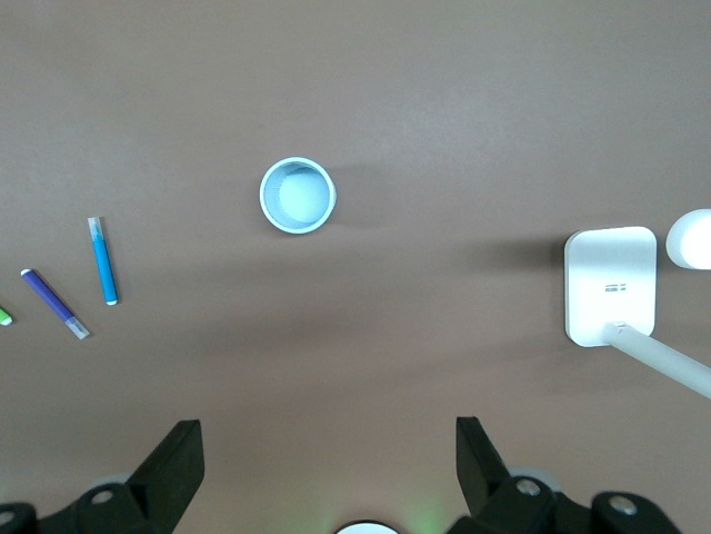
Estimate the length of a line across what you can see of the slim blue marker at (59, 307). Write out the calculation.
Real size ≈ 13.3 cm
Opposite edges: (24, 269), (85, 336)
Apparent size = √((85 - 24)² + (336 - 269)²) = 91 px
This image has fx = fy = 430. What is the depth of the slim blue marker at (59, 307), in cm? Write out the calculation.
Distance from the camera = focal length · real size / apparent size = 430 · 13.3 / 91 = 62.8 cm
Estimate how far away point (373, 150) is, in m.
0.592
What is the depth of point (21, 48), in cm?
58.8
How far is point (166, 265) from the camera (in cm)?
63.7
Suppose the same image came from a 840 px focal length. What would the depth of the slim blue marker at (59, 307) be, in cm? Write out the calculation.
Distance from the camera = focal length · real size / apparent size = 840 · 13.3 / 91 = 122.8 cm
